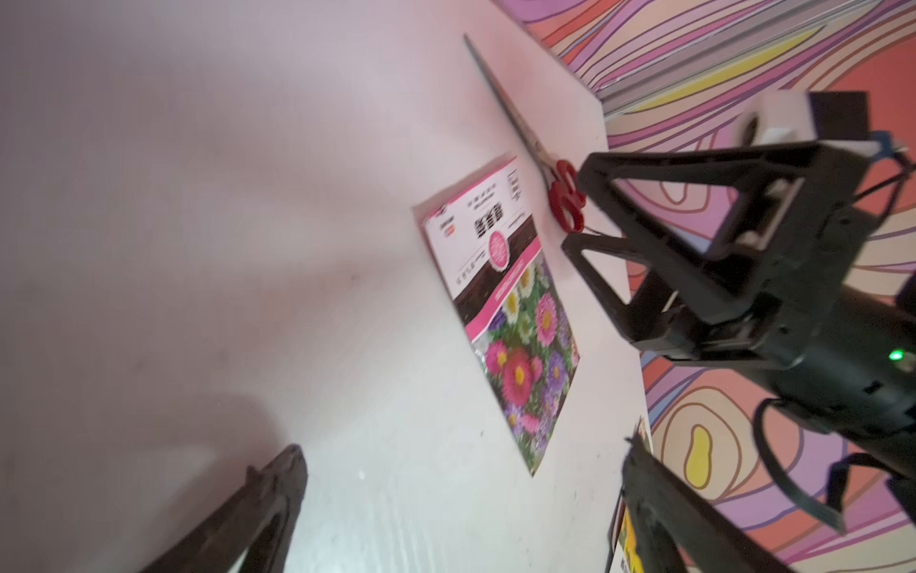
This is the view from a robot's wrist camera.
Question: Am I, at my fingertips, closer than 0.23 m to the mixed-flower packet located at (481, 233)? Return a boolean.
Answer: true

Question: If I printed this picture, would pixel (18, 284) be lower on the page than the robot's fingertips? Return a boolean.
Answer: false

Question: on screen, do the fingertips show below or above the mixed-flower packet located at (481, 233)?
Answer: below

